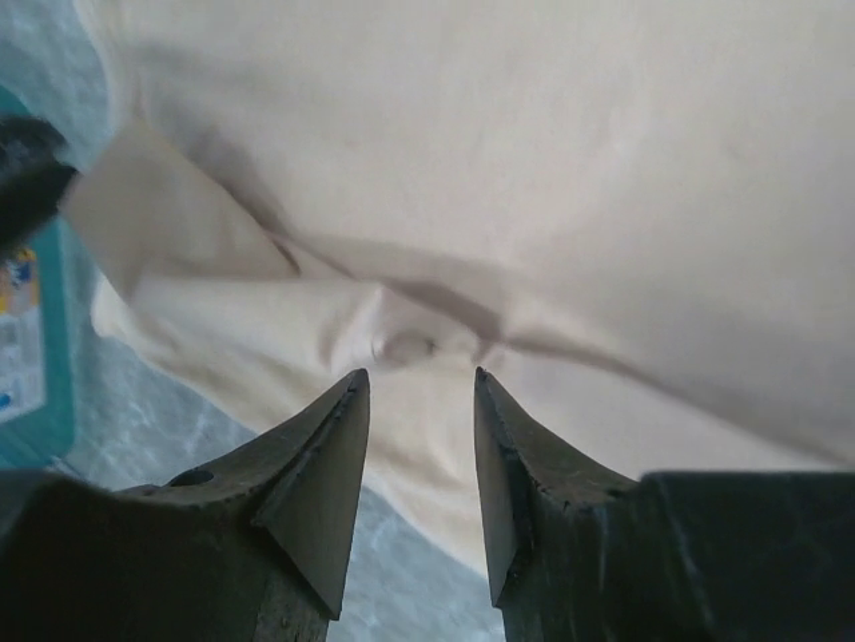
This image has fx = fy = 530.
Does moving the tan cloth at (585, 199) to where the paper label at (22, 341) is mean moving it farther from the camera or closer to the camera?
farther

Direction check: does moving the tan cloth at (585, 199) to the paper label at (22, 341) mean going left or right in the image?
left

